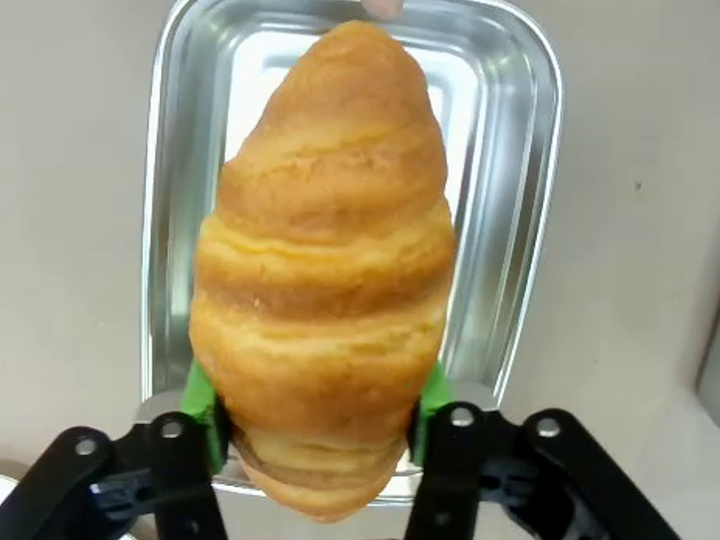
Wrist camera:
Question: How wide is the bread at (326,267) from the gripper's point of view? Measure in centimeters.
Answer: 5.4

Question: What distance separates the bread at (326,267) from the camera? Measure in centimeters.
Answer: 10.3

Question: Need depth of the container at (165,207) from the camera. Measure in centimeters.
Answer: 18.2

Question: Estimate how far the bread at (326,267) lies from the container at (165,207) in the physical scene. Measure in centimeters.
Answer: 9.2

